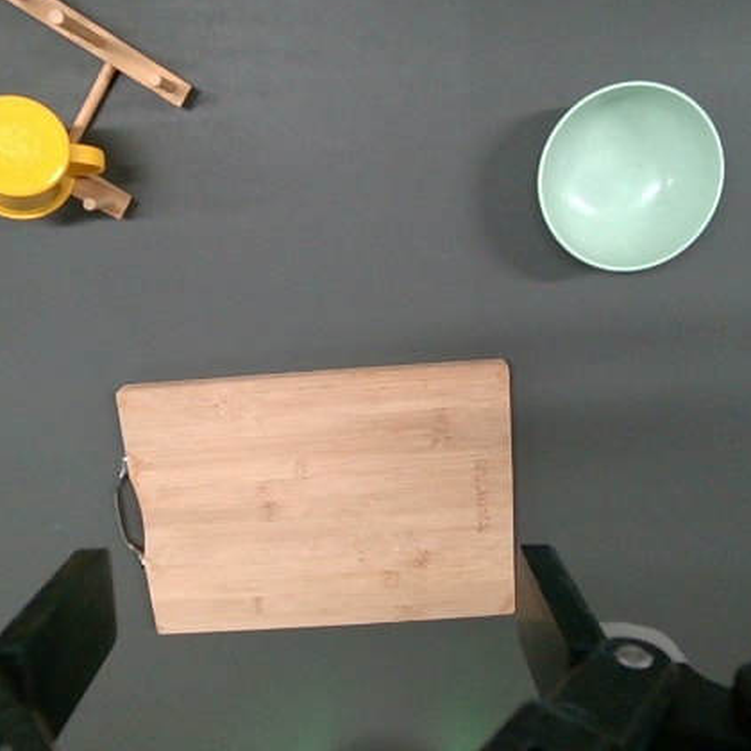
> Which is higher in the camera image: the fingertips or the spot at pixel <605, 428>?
The spot at pixel <605, 428> is higher in the camera image.
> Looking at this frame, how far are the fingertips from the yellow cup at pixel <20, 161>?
397 mm away.
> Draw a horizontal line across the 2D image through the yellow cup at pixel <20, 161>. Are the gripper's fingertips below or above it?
In the 2D image, the gripper's fingertips are below the yellow cup at pixel <20, 161>.
